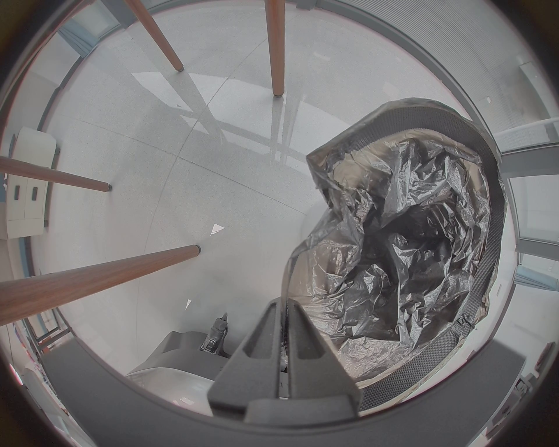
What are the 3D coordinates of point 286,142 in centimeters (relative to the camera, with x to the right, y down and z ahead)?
(1.7, -18.2, 31.5)

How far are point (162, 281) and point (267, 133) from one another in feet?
1.503

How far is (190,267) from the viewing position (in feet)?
1.071

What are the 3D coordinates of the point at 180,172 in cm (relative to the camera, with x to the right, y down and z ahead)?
(-23.3, -12.2, 31.2)

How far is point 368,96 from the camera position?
0.309 meters

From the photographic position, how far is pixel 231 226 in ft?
1.062

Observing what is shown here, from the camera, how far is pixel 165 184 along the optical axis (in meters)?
0.312

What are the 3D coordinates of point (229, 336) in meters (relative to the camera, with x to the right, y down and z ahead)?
(-0.135, 0.306, 0.341)

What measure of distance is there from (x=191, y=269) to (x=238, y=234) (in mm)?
153

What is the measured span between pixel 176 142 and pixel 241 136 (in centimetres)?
17.2

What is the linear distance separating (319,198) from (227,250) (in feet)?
0.777

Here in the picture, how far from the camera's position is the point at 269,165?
0.317m

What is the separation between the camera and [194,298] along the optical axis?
0.331m

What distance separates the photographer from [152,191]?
312 millimetres

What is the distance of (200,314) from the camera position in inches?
13.14

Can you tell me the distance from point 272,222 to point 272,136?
195mm

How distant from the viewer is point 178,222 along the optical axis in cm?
31.9

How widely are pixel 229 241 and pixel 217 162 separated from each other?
0.181 meters
